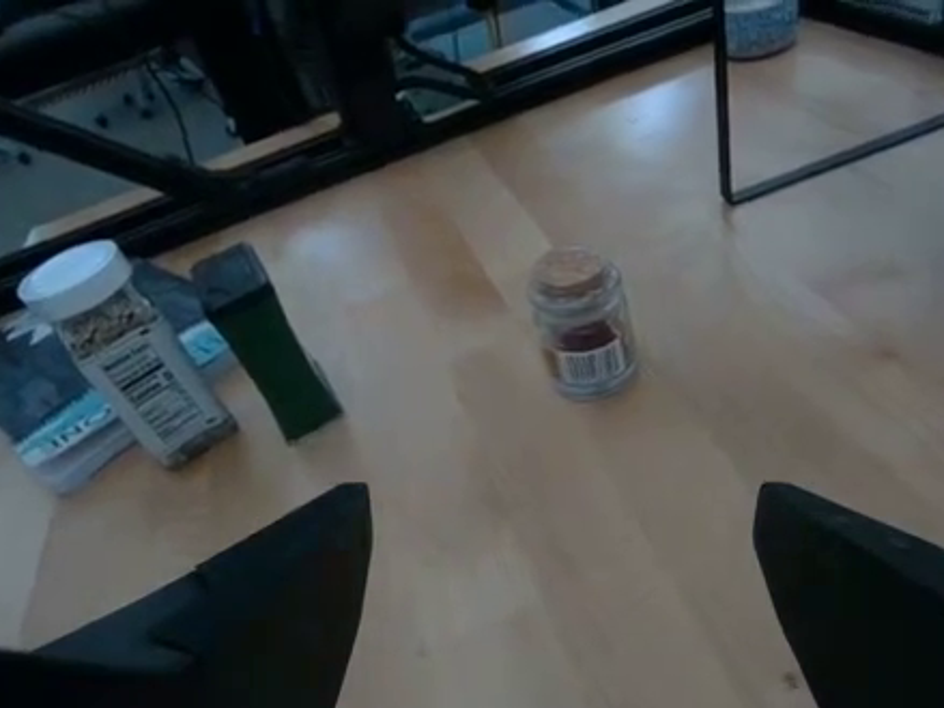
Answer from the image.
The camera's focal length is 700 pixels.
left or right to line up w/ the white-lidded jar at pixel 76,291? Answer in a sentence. Aligning the TCP with the white-lidded jar at pixel 76,291 requires a shift to the left.
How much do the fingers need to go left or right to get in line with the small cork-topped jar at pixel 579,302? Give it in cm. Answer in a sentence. With respect to the gripper tips, the lateral displacement of the small cork-topped jar at pixel 579,302 is 2 cm right.
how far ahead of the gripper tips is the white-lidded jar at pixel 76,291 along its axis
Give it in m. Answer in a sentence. The approach depth from the fingertips to the white-lidded jar at pixel 76,291 is about 0.19 m.
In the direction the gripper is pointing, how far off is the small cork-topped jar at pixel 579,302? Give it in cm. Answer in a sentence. The gripper's remaining advance to be level with the small cork-topped jar at pixel 579,302 is 18 cm.
